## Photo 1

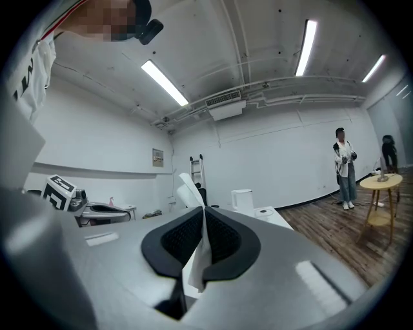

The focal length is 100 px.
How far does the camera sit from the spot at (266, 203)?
2.05 m

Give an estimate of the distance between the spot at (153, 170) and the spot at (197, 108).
2.04 m

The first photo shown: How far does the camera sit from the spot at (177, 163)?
3.13 m

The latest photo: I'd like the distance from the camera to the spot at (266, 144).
2.20 m

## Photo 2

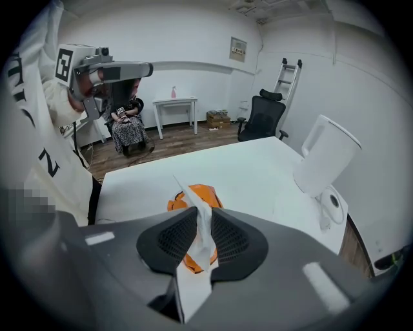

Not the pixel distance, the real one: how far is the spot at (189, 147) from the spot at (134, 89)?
1.67 m

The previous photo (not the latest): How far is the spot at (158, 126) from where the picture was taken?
2.75 m

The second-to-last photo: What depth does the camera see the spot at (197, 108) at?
2.42 m

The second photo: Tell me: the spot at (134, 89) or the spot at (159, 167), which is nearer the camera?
the spot at (134, 89)

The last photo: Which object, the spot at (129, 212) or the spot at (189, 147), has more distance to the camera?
the spot at (189, 147)

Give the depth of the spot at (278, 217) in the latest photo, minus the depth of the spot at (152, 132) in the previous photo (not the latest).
-2.43 m

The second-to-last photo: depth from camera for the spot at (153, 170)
2.48 m

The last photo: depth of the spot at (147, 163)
0.32 m

